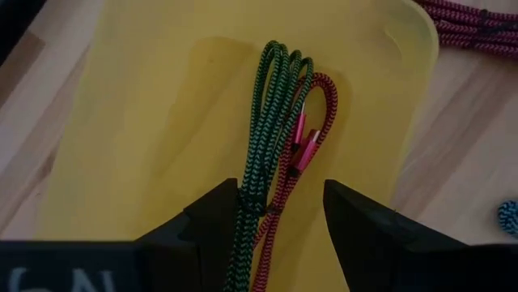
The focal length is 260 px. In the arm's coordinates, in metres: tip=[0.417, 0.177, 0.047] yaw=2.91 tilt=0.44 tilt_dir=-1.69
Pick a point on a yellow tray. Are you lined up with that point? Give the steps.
Yellow tray: pixel (155, 139)
Spot straight below the gripper: (282, 188)
Error right in the image: about -0.079 m
Error up in the image: about 0.031 m
Image right, in the arm's axes = (cos(yaw), sin(yaw)) = (cos(2.91), sin(2.91)) = (-0.973, 0.230)
Image up, in the arm's axes = (-sin(yaw), cos(yaw)) = (-0.230, -0.973)
Move = error right * image right + error up * image up = -0.079 * (-0.973, 0.230) + 0.031 * (-0.230, -0.973) = (0.070, -0.048) m
New position = tip + move = (0.417, 0.177) + (0.070, -0.048) = (0.487, 0.129) m
Distance to move = sqrt(0.070^2 + (-0.048)^2) = 0.085 m
Lined up (within 0.02 m)? 0.085 >= 0.02, so no
